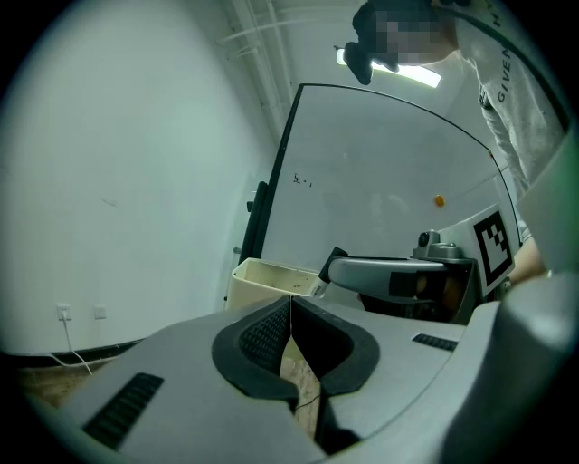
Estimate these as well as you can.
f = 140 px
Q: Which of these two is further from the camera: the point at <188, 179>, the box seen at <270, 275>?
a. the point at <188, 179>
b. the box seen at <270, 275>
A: a
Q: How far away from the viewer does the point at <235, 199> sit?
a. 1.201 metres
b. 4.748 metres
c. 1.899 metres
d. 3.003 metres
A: c
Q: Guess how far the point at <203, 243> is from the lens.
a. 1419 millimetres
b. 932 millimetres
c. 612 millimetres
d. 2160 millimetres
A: a
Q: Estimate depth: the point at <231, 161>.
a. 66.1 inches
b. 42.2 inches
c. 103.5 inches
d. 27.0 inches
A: a
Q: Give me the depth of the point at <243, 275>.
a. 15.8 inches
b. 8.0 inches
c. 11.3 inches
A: b
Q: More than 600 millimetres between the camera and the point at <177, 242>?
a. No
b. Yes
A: b
